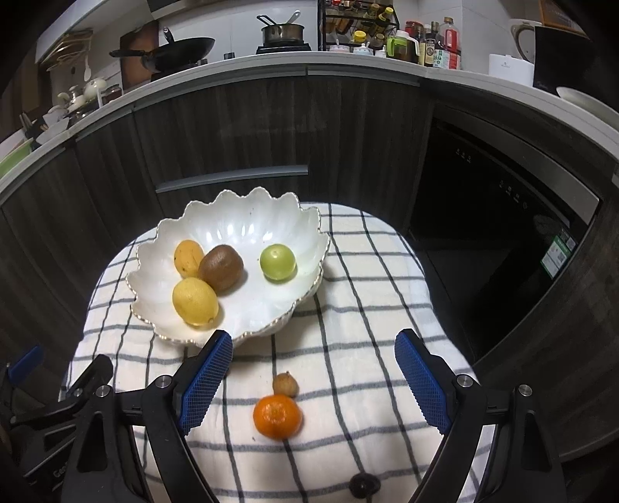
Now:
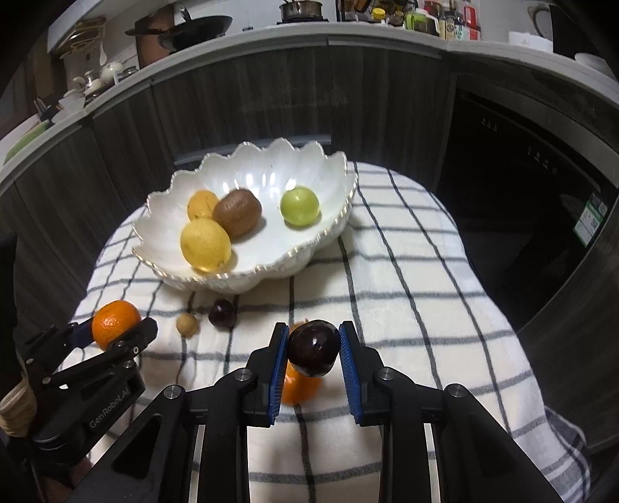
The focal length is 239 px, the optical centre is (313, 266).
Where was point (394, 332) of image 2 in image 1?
[361, 378]
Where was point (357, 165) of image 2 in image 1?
[331, 207]
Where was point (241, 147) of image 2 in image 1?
[221, 193]
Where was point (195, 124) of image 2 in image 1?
[175, 153]
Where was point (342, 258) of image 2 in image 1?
[316, 310]
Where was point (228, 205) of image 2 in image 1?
[212, 264]
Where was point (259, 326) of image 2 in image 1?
[247, 375]
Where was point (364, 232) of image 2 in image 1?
[336, 284]
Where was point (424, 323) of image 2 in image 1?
[387, 368]
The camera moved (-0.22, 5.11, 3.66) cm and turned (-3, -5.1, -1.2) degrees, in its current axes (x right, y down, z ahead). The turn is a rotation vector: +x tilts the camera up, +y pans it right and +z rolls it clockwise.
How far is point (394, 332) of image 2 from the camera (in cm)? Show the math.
Match in image 1: (361, 378)
Lens distortion: too large to triangulate
Estimated depth ≈ 20.2 cm
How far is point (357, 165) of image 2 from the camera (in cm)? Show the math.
Match in image 1: (331, 207)
Lens distortion: too large to triangulate
Estimated depth ≈ 42.4 cm
